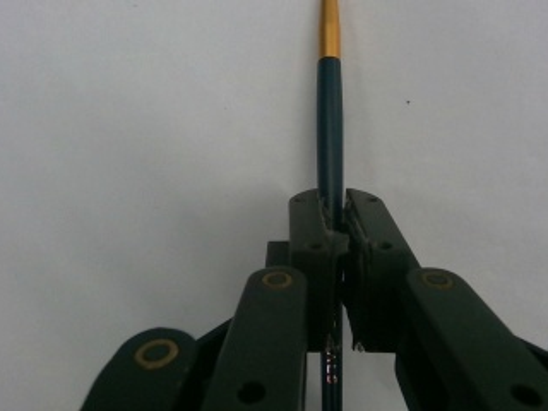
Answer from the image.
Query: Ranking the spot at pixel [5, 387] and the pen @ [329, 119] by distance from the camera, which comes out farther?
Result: The spot at pixel [5, 387] lies farther out.
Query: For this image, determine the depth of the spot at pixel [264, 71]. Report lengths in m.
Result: Approximately 0.131 m.
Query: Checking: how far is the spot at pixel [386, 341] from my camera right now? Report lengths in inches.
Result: 3.0 in or so.
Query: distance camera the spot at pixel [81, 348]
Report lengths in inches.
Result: About 5.3 in from the camera.
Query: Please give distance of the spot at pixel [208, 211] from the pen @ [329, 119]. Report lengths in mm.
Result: About 54 mm apart.
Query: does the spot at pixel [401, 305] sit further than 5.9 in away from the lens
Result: no
